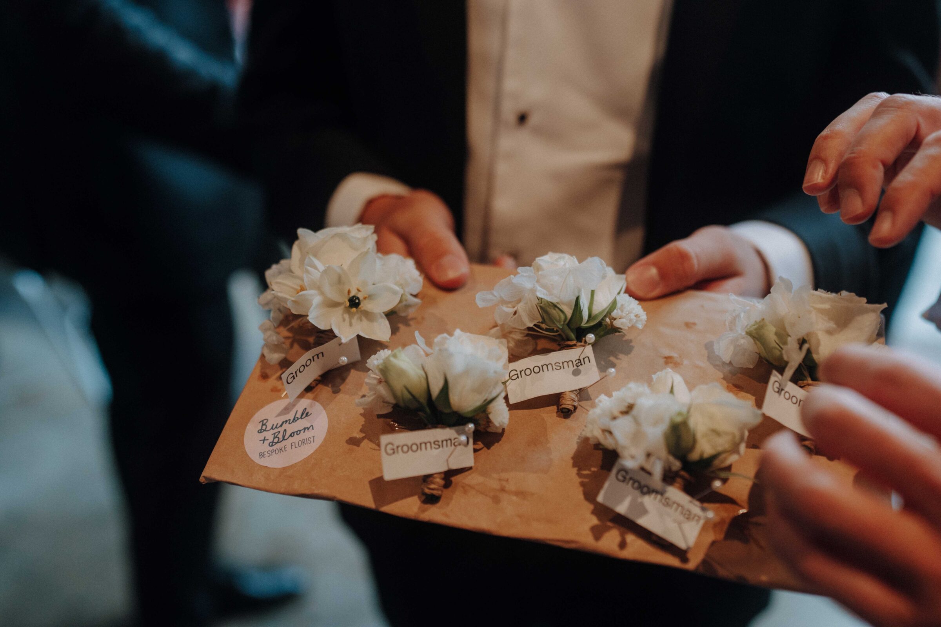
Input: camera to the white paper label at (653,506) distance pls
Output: around 0.299 m
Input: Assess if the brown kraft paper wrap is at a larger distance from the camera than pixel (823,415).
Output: yes
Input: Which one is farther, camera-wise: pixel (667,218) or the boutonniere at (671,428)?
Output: pixel (667,218)
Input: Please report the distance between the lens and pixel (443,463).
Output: around 0.316 m
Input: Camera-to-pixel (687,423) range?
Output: around 0.292 m
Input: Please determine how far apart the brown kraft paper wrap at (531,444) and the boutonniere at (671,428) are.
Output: around 0.076 m
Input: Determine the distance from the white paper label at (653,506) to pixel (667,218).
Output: around 0.266 m
